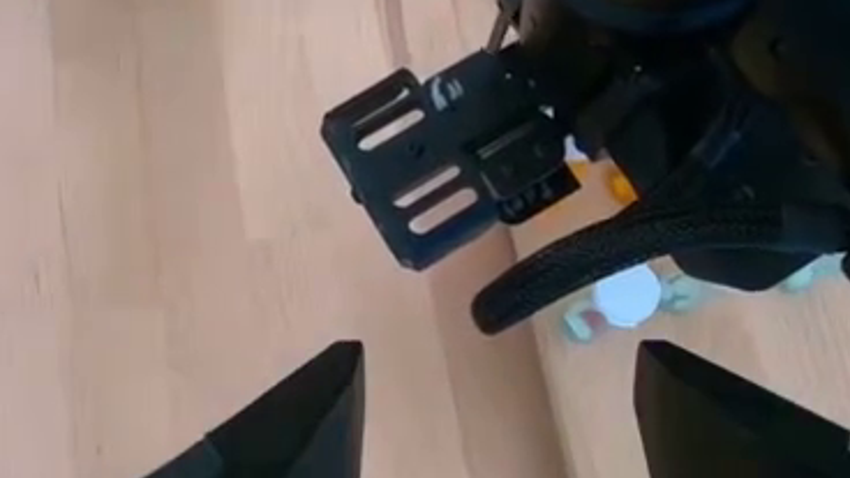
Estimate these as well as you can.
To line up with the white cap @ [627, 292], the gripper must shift right.
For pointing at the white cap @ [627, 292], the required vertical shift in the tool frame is down.
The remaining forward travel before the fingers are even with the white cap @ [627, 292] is 18 cm.
